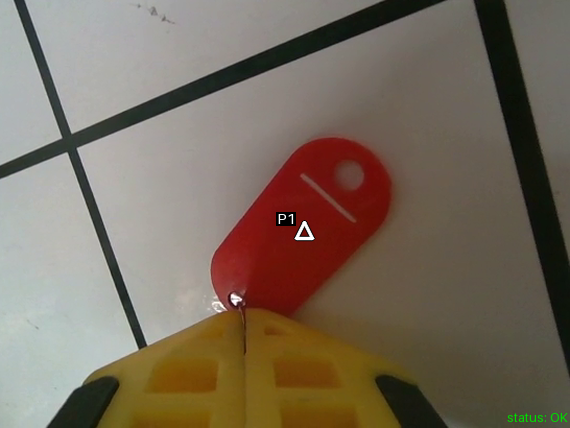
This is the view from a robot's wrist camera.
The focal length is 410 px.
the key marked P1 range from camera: 9 centimetres
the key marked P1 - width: 2 centimetres
